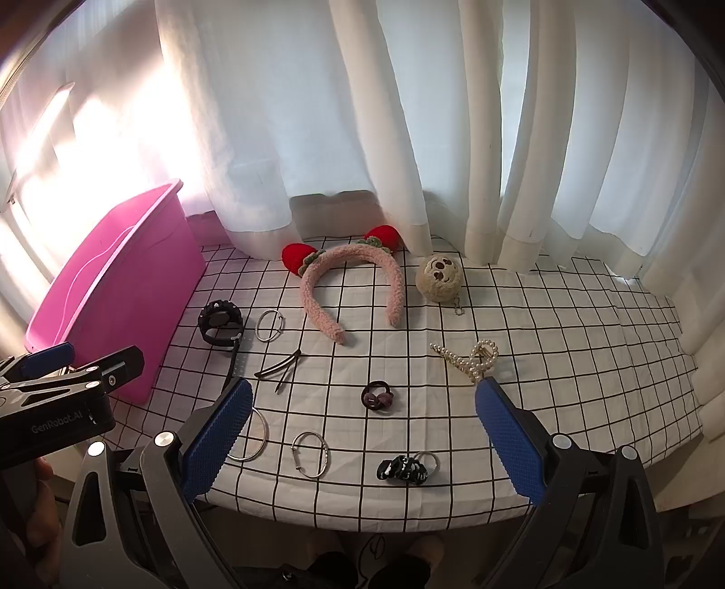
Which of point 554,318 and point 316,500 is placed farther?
point 554,318

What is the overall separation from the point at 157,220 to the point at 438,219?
0.452 m

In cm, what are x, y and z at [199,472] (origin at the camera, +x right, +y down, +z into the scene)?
(-4.9, 5.0, 6.2)

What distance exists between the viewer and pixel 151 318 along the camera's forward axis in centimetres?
32.9

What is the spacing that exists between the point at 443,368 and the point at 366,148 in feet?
0.980

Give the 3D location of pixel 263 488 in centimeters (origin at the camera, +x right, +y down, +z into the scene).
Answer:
(-11.1, 20.1, 24.8)

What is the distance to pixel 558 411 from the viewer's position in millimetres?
266

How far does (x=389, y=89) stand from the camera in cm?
22.7

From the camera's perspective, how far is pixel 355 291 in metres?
0.409

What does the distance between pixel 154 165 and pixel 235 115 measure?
0.822 ft

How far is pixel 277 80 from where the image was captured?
28.4cm

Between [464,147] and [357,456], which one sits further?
[464,147]

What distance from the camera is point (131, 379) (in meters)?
0.113

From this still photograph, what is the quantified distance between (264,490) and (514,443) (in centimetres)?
28.3

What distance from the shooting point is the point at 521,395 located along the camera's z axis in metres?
0.288

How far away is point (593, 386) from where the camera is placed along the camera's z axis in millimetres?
273

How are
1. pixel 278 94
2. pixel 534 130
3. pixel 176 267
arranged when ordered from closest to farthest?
pixel 534 130
pixel 278 94
pixel 176 267
